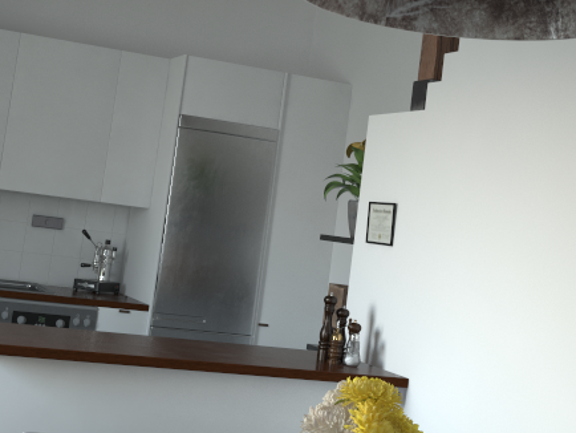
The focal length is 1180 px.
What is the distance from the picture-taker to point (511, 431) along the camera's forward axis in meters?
4.04

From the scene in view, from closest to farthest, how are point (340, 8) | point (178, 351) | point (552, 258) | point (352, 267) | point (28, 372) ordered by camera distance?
1. point (340, 8)
2. point (552, 258)
3. point (28, 372)
4. point (178, 351)
5. point (352, 267)

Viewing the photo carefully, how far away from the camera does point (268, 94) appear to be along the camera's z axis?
22.8 ft

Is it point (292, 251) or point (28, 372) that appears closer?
point (28, 372)

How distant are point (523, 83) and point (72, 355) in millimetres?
1880

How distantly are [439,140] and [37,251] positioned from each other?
3344 millimetres

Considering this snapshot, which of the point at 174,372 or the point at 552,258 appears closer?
the point at 552,258

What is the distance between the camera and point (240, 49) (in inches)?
302

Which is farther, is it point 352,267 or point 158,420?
point 352,267

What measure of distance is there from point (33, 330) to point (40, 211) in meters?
2.61

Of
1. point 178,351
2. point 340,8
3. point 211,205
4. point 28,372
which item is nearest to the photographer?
point 340,8

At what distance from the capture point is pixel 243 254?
22.7 feet

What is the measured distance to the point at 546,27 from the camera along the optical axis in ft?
8.97

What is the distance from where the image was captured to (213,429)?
4.50 m

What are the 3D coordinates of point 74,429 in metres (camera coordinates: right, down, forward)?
(-0.77, 0.76, 4.31)

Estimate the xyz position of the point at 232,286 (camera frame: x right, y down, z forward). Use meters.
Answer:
(-0.32, 0.40, 6.89)

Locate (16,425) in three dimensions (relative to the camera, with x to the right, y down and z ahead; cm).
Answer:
(-96, 73, 423)

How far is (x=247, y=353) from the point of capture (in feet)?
16.0

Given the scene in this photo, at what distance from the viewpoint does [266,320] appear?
276 inches

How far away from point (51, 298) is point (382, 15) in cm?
414

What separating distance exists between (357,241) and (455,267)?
0.90m

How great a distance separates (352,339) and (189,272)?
207cm

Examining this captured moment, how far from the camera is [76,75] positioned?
682 cm
